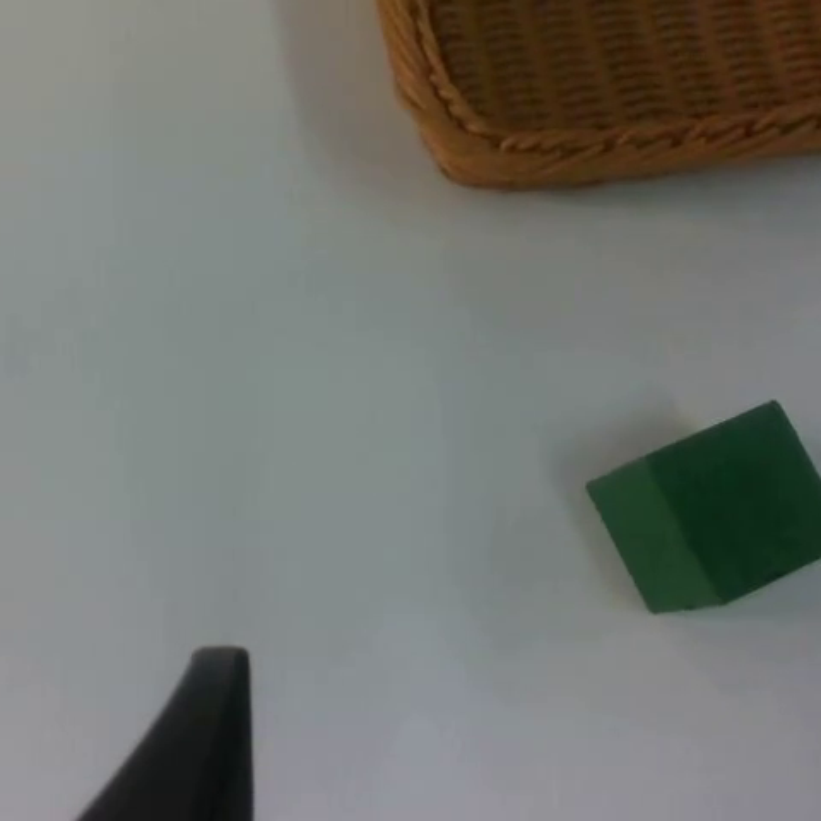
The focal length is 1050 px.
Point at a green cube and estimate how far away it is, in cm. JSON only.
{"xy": [710, 510], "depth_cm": 31.5}
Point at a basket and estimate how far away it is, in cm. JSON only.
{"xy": [597, 88], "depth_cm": 39.2}
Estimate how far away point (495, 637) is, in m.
0.348
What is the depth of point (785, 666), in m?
0.356
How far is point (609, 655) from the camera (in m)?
0.350
